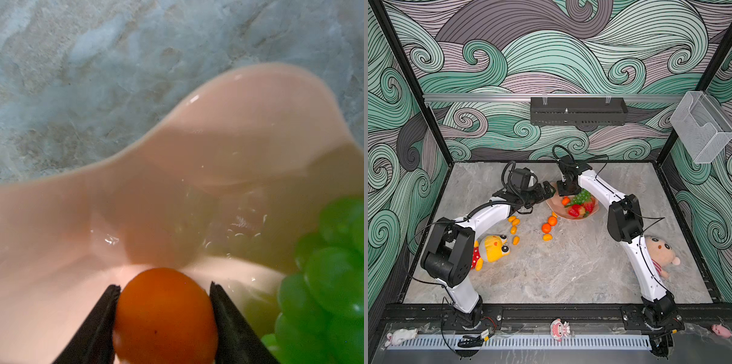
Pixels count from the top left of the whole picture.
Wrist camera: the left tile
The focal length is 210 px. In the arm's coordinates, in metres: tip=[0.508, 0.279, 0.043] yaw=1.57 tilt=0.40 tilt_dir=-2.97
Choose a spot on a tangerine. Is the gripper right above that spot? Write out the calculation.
Tangerine: at (164, 317)
Spot straight below the gripper: (160, 296)
Offset right in the image ~ 0.002 m
Offset up in the image ~ 0.002 m
Image right, in the arm's axes = (cos(yaw), sin(yaw)) = (cos(1.57), sin(1.57)) = (0.001, 1.000)
Image up, in the arm's axes = (-sin(yaw), cos(yaw)) = (-1.000, 0.001)
Move = offset right * image right + offset up * image up = 0.002 * (0.001, 1.000) + 0.002 * (-1.000, 0.001) = (-0.002, 0.002) m
Target = tip + move = (0.508, 0.279) + (-0.002, 0.002) = (0.506, 0.281) m
Length of the move = sqrt((-0.002)**2 + 0.002**2) = 0.003 m
Lined up (within 0.02 m)? 0.003 < 0.02, so yes
